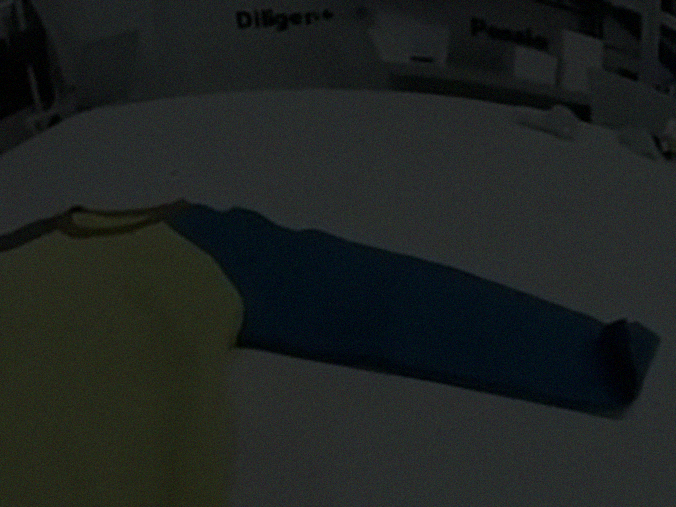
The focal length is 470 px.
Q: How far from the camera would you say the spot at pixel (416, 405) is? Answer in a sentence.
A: That's 23.0 centimeters.
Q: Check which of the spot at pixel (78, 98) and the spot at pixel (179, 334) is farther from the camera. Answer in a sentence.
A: The spot at pixel (78, 98) is further away.
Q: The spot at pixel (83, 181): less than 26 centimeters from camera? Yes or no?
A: no
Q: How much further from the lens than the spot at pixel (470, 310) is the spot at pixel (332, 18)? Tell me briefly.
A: Roughly 213.4 centimeters farther from the camera.
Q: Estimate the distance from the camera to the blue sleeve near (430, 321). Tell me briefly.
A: Around 28.9 centimeters.
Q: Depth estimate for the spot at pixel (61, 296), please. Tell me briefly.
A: 30.2 centimeters or so.
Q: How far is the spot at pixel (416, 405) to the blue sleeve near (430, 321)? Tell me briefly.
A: Estimated: 7.0 centimeters.
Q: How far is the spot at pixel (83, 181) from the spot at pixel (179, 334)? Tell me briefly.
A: approx 40.1 centimeters
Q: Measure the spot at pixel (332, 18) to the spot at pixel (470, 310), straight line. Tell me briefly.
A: 253.4 centimeters
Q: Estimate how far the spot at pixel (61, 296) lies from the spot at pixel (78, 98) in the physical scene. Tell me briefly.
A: Looks like 229.1 centimeters.
